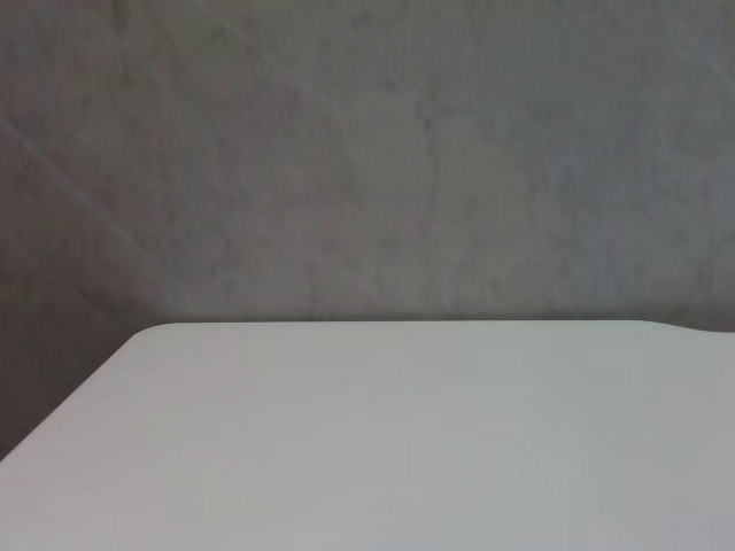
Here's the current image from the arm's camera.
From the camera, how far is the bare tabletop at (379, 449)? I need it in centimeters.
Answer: 37.8 centimeters.
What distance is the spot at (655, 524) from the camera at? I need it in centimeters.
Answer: 31.3 centimeters.
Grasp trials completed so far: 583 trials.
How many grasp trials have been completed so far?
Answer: A total of 583 trials have been completed so far.
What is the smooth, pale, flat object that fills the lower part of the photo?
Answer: It appears to be the top of a table.
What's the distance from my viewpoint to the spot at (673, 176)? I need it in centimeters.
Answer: 49.7 centimeters.
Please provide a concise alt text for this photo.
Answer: An empty white tabletop with a rounded corner against a mottled grey surface.
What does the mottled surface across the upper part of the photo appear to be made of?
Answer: It appears to be made of concrete or a similar cement-like material.
